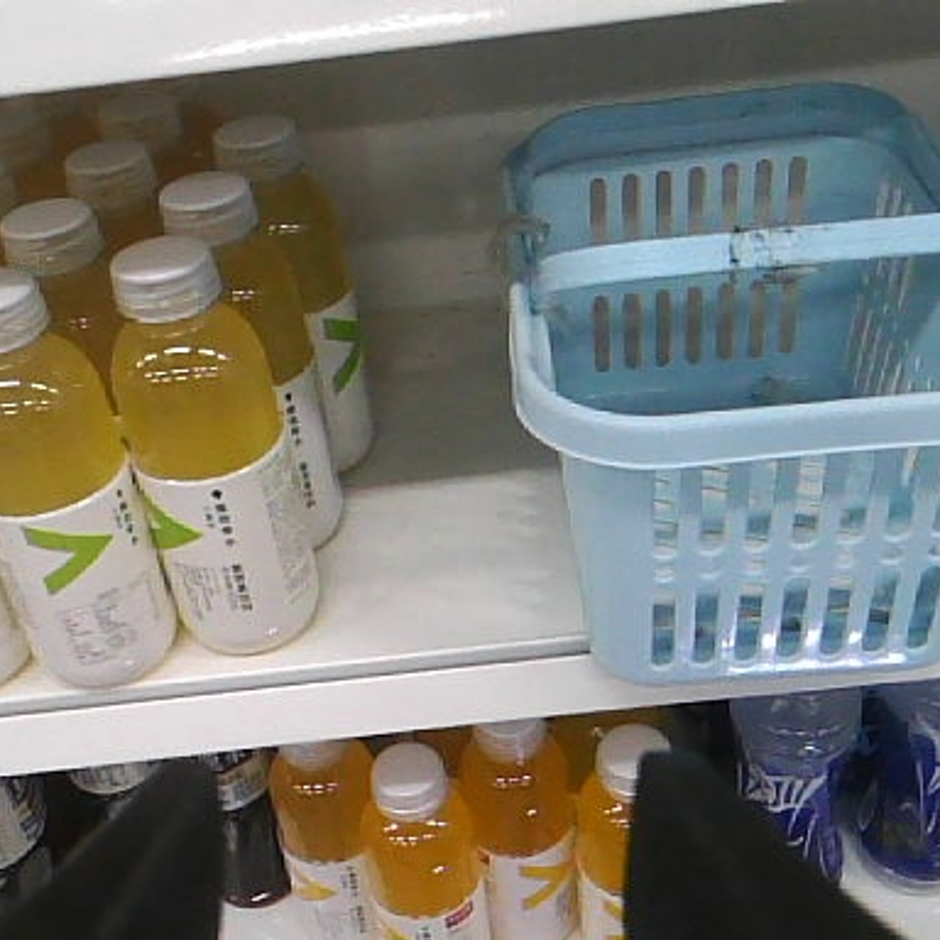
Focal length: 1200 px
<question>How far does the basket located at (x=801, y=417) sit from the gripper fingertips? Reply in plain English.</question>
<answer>0.306 m.</answer>
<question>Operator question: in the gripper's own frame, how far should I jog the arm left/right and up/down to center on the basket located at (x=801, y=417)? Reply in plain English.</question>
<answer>Shift 0.125 m right and 0.035 m down.</answer>
